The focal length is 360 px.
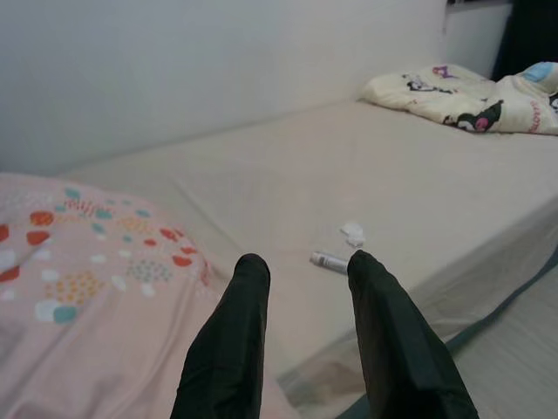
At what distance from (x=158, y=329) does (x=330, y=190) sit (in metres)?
0.578

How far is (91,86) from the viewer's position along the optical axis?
0.924 meters

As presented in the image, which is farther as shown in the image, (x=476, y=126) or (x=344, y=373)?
(x=476, y=126)

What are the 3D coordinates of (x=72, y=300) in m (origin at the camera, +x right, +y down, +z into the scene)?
(-0.218, 0.096, 0.371)

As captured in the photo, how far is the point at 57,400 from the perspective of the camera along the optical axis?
0.274m

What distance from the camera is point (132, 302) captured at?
1.299 feet

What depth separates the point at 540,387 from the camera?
2.933 ft

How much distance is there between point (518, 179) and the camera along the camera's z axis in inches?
36.24

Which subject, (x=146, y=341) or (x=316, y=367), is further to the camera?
(x=316, y=367)

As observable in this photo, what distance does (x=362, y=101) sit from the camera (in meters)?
1.395

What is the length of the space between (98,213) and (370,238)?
50.0 centimetres

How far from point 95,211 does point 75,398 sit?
0.321 meters

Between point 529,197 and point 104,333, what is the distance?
0.953 metres

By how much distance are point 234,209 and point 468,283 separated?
1.704 ft

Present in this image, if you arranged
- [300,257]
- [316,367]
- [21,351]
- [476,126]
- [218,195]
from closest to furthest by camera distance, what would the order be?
1. [21,351]
2. [316,367]
3. [300,257]
4. [218,195]
5. [476,126]

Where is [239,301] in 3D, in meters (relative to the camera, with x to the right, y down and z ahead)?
(-0.009, 0.020, 0.079)

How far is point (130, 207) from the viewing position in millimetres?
605

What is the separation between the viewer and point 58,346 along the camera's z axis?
1.033 ft

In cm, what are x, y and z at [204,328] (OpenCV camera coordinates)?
(-1.6, 2.5, 7.4)

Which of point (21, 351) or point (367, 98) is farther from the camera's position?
point (367, 98)

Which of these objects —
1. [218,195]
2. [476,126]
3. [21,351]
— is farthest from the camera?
[476,126]

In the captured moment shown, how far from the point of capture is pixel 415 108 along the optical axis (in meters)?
1.266

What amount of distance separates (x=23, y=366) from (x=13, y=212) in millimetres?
264
